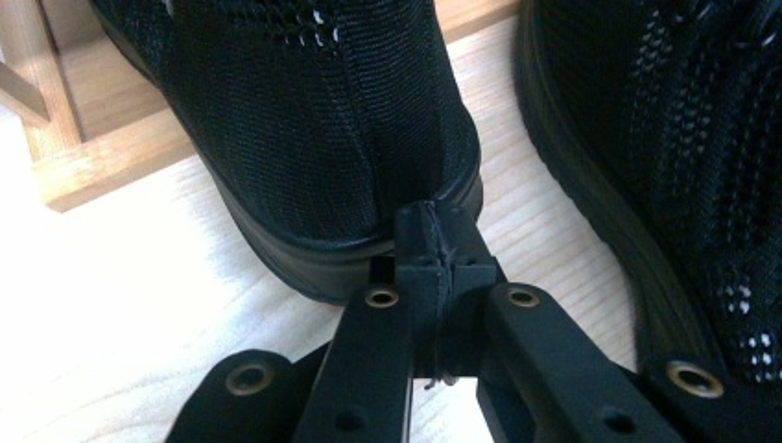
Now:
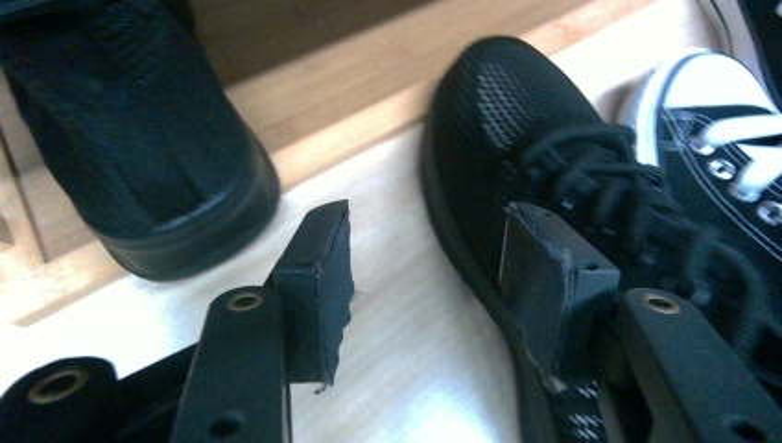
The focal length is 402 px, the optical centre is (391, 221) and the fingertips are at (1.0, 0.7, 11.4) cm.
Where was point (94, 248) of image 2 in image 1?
[136, 129]
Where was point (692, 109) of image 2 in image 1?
out of view
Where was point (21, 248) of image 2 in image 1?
[57, 125]
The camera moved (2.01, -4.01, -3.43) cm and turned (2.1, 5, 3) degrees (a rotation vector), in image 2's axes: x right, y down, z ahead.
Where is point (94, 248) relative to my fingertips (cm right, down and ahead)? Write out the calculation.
In image 1: (136, 129)
Lens distortion: small
Without the rotation = (136, 129) rotated by (-2.1, -5, -3) degrees = (81, 154)
Shift in y = 154 - 248 = -94 px
Pixels from centre = 154 - 221 = -67 px
Depth = (focal length · move down - pixels from centre · move ahead) / shift = (402 · (-4.01) - (-67) · (-3.43)) / (-94) = (-1612.02 - 229.81) / (-94) = -1841.83 / (-94) = 19.6 cm
Right of the camera = (x - centre x) · depth / focal length = (94 - 391) · 19.6 / 402 = -14.5 cm
Down from the camera = (y - centre y) · depth / focal length = (248 - 221) · 19.6 / 402 = 1.3 cm
From the fingertips = (right, down, depth) - fingertips = (-14.5, 1.3, 19.6) - (1.0, 0.7, 11.4) = (-15.5, 0.6, 8.2) cm
Is that point where the fingertips would close? no
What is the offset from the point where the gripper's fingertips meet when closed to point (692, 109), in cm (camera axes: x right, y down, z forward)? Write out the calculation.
In image 1: out of view, so can't triangulate
Depth ≈ 21.5 cm
Right of the camera ≈ 16.3 cm
Down from the camera ≈ -6.1 cm
From the fingertips = (right, down, depth) - fingertips = (16.3, -6.1, 21.5) - (1.0, 0.7, 11.4) = (15.3, -6.8, 10.1) cm
Is that point where the fingertips would close? no
